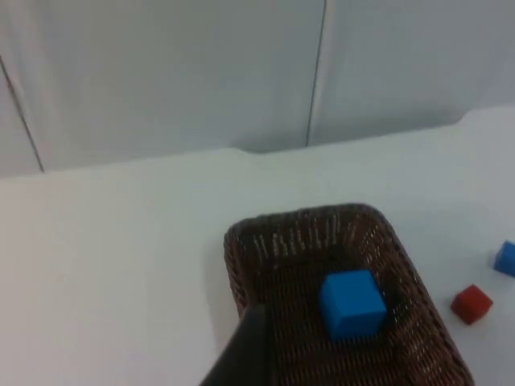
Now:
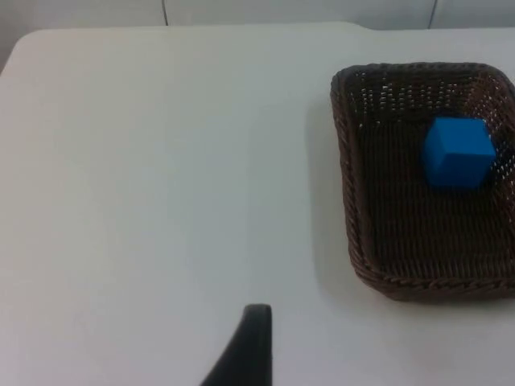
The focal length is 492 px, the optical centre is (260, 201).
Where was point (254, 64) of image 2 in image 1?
[142, 209]
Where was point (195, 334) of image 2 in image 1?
out of view
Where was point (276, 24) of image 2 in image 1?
[160, 157]
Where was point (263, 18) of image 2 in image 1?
[146, 154]
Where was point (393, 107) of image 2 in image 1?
[285, 252]
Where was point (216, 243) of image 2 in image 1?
out of view
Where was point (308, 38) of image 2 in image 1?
[194, 170]
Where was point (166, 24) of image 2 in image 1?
[42, 170]
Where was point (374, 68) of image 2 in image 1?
[263, 221]
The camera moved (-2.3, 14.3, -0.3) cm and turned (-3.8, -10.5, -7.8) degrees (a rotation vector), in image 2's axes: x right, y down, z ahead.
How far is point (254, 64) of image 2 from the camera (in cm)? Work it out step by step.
In image 1: (142, 209)
Lens distortion: small
With the camera's turn undone = (142, 209) rotated by (3.8, 10.5, 7.8) degrees = (236, 167)
Disparity in y = 167 − 64 = 103 px
Pixels from centre = 167 − 201 = -34 px
Depth = (focal length × move down − pixels from centre × move ahead) / disparity = (492 × 14.3 − (-34) × (-0.3)) / 103 = (7035.6 − 10.2) / 103 = 7025.4 / 103 = 68.2 cm
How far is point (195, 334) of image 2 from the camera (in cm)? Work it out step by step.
In image 1: out of view, so can't triangulate
Estimated depth ≈ 42.5 cm
